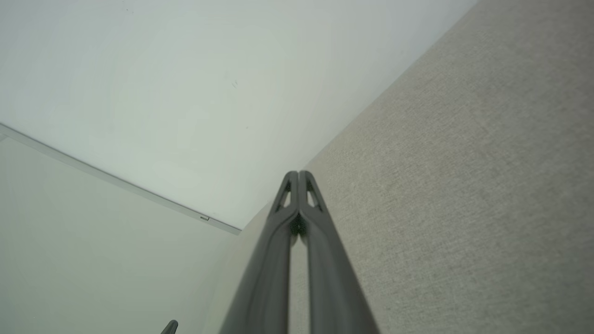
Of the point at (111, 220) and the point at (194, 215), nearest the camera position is the point at (111, 220).
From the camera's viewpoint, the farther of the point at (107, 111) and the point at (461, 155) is the point at (107, 111).
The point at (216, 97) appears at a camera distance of 66 cm.
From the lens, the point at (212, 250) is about 104 cm away.
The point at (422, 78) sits 32 cm from the camera.
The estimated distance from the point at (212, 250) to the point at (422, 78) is 106 cm.
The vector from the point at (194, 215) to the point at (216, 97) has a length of 64 cm.
